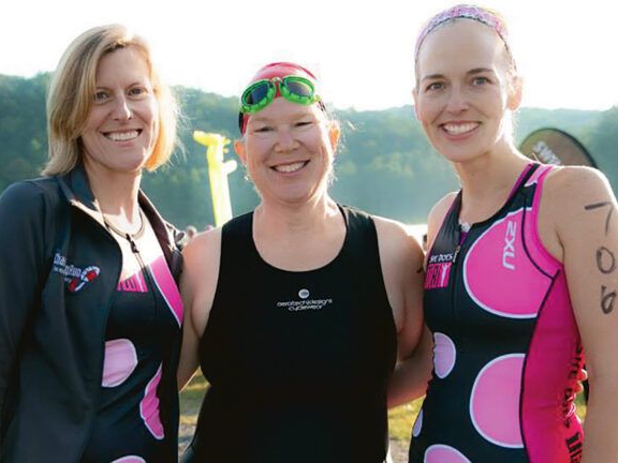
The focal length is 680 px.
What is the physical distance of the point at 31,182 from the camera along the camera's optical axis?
2144 millimetres

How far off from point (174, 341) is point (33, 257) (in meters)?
0.60

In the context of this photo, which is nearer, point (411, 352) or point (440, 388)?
point (440, 388)

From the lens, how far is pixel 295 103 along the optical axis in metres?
2.52

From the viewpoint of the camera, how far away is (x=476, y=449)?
6.84 feet

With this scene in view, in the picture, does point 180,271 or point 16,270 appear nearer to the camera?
point 16,270

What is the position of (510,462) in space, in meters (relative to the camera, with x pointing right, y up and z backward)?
(0.60, -0.69, -2.03)

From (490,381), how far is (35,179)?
156 cm

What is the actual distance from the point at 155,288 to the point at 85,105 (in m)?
0.67

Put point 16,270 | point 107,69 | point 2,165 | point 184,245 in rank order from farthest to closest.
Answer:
point 2,165, point 184,245, point 107,69, point 16,270

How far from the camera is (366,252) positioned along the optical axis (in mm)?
2530

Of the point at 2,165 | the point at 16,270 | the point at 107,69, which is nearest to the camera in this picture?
the point at 16,270

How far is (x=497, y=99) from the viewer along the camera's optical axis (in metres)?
2.16

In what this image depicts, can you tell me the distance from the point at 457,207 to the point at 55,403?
1458 millimetres

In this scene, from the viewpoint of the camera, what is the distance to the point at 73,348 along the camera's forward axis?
2.08 metres

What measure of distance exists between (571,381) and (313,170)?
1.13 m

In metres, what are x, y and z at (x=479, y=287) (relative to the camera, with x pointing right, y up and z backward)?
(0.52, -0.17, -2.09)

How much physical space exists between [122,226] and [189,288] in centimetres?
34

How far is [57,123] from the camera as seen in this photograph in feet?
7.83

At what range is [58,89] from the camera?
2.35 m

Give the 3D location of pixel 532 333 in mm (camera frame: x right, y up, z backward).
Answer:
(656, -300, -1999)

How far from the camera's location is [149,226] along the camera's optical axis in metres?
2.70

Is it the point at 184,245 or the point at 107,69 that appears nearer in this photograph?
the point at 107,69
